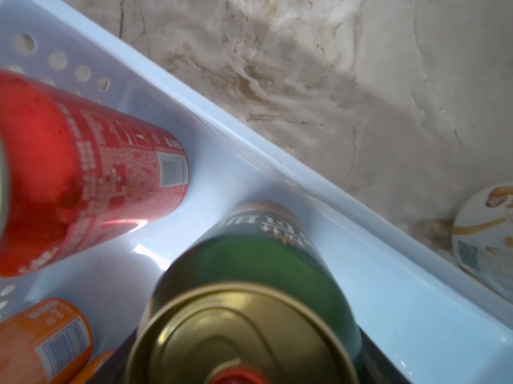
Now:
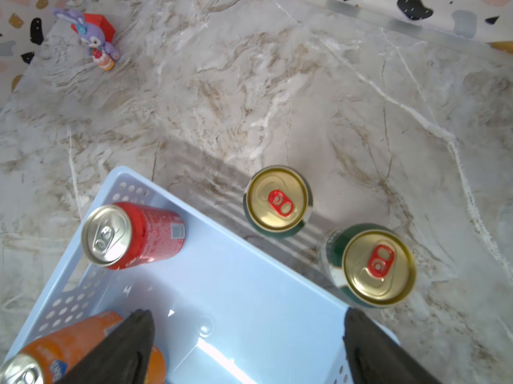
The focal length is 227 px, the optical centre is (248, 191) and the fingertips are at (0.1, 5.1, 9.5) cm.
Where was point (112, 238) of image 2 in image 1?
out of view
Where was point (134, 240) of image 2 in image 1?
[19, 209]
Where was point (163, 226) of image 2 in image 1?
[139, 158]
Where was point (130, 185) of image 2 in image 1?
[53, 49]
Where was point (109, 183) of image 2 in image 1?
out of view
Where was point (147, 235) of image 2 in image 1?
[83, 186]
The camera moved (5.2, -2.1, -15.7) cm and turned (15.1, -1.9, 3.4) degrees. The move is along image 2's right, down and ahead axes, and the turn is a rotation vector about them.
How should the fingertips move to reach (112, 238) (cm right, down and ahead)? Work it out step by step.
Match in image 1: out of view, so can't triangulate
Estimated depth ≈ 21.8 cm
Right of the camera ≈ -13.1 cm
Down from the camera ≈ 4.2 cm
From the fingertips = (right, down, depth) - fingertips = (-13.1, 4.2, 21.8) - (0.1, 5.1, 9.5) = (-13.2, -0.9, 12.3) cm
Would the fingertips close on that exact spot? no
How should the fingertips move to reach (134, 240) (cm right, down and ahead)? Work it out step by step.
Match in image 1: (19, 209)
Lens distortion: small
Without the rotation = (19, 209) rotated by (-15.1, 1.9, -3.4) degrees = (23, 284)
Shift in x = 23 - 134 = -111 px
Pixels from centre = 23 - 248 = -225 px
Depth = (focal length × move right - pixels from centre × move ahead) / shift = (227 × 5.2 - (-225) × (-15.7)) / (-111) = (1180.4 - 3532.5) / (-111) = -2352.1 / (-111) = 21.2 cm
Right of the camera ≈ -10.7 cm
Down from the camera ≈ 4.2 cm
From the fingertips = (right, down, depth) - fingertips = (-10.7, 4.2, 21.2) - (0.1, 5.1, 9.5) = (-10.8, -0.9, 11.7) cm
Would the fingertips close on that exact spot? no
